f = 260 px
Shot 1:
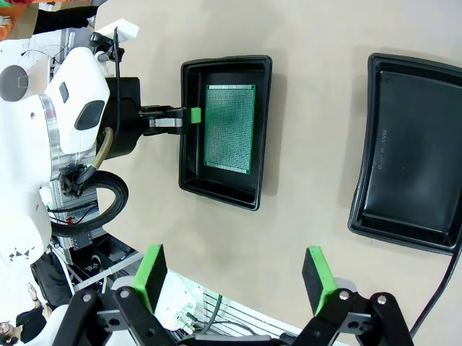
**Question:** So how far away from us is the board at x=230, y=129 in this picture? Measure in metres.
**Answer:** Approx. 0.353 meters.

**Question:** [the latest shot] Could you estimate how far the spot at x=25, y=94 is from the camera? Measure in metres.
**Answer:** Approx. 1.323 meters.

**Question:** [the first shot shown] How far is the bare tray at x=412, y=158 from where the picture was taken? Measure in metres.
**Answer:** Approx. 0.230 meters.

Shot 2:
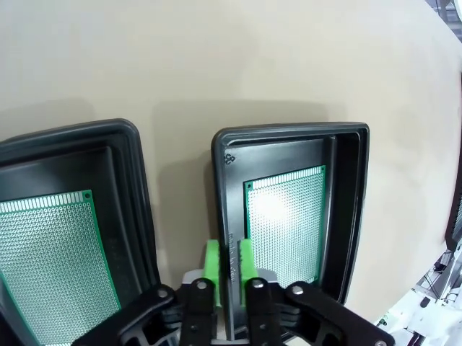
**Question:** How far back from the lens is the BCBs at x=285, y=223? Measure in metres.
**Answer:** Approx. 0.187 meters.

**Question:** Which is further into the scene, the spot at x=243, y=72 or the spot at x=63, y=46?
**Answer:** The spot at x=243, y=72.

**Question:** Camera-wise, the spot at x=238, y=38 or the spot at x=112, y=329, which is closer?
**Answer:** The spot at x=112, y=329.

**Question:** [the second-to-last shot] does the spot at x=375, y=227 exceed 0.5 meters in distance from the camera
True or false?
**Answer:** False.

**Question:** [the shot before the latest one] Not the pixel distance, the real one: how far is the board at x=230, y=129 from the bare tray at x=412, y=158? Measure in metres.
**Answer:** Approx. 0.238 meters.

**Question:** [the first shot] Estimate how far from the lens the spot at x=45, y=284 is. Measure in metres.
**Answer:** Approx. 1.279 meters.

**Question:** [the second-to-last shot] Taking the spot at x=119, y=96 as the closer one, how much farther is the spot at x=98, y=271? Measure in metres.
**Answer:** Approx. 1.908 meters.

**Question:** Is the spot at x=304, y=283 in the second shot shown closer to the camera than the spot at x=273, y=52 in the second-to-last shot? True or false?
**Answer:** True.

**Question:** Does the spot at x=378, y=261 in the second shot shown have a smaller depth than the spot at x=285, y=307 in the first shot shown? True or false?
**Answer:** True.

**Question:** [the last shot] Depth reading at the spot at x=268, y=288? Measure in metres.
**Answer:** Approx. 0.102 meters.

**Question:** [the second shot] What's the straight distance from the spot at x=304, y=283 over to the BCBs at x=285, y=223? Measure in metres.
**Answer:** Approx. 0.085 meters.

